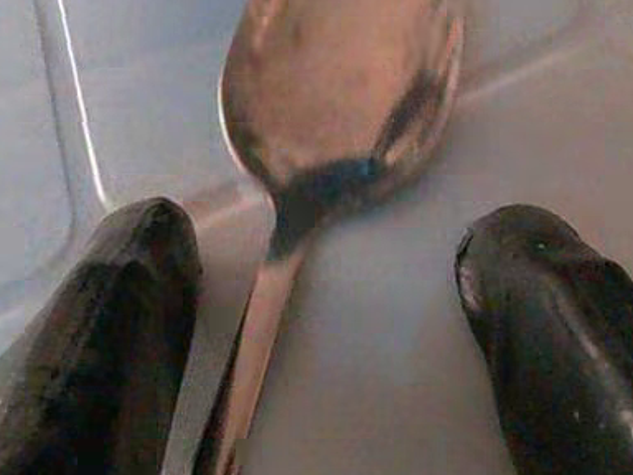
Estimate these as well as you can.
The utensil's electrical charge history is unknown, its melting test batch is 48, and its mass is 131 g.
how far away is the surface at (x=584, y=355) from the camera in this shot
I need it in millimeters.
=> 69
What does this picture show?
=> A shiny metal spoon lies on a smooth, pale surface between two dark gripper fingers.
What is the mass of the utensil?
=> Its mass is 131 g.
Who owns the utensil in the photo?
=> I can't tell from the photo who owns it.
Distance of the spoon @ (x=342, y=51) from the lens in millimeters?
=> 114
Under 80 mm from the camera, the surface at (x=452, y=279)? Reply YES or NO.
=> NO.
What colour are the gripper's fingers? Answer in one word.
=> Black
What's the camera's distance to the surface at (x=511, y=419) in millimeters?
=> 87
